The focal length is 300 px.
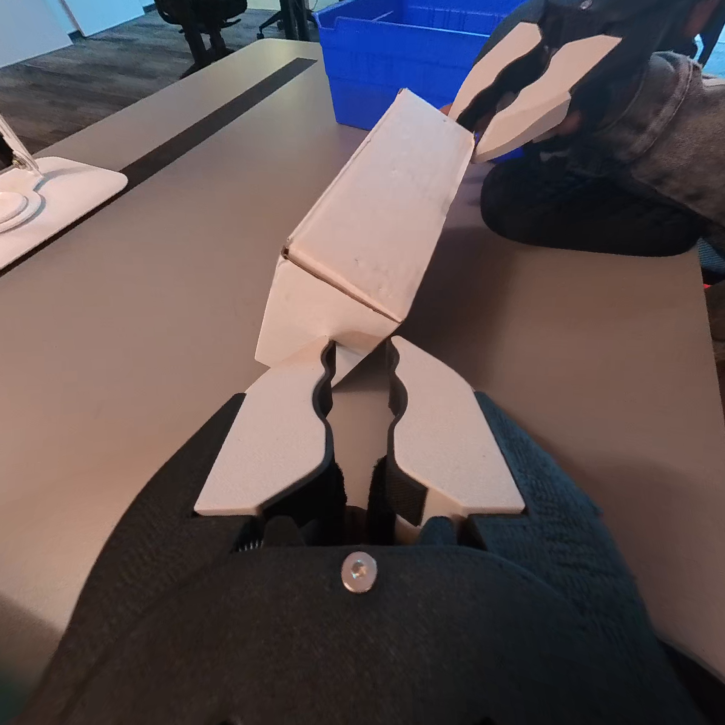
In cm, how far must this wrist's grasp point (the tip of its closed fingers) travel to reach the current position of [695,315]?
26.7

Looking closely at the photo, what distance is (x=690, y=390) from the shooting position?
19.8 centimetres

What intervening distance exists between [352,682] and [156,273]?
32.2cm

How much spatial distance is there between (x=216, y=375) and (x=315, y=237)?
14.5 cm

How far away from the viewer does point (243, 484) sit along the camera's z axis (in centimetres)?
6.7

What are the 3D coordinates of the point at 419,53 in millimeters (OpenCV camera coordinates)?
(58, -313, 308)

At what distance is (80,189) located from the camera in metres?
0.346

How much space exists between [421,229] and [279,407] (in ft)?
0.341

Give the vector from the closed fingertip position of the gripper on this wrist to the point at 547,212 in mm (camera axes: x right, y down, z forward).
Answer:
(163, -122, 124)

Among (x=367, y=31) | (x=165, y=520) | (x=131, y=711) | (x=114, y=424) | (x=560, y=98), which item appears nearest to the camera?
(x=131, y=711)

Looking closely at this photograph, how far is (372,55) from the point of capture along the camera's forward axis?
332mm

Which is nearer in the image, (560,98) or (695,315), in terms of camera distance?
(560,98)

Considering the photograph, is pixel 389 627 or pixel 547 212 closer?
pixel 389 627

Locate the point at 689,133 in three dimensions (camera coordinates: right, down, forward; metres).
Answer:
(0.246, -0.172, 0.229)

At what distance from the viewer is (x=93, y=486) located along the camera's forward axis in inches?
7.04

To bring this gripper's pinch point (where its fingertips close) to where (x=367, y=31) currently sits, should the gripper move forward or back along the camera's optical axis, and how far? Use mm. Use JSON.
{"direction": "forward", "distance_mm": 173}

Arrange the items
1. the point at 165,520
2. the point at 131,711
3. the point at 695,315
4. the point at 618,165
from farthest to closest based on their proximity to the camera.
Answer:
the point at 618,165
the point at 695,315
the point at 165,520
the point at 131,711

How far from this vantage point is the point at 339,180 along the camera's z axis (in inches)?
5.18

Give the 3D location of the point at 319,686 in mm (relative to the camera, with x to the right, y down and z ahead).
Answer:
(-5, 41, 39)

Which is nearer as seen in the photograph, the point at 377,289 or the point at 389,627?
the point at 389,627

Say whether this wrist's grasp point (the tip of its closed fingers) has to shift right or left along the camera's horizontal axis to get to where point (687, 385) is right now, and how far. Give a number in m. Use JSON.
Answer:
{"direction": "right", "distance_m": 0.214}

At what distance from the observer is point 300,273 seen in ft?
0.368

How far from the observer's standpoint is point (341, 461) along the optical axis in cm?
18.2

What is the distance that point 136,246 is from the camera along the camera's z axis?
295mm

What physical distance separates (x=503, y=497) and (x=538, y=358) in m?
0.180

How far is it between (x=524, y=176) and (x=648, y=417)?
0.245 m

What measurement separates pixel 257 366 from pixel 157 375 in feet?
0.233
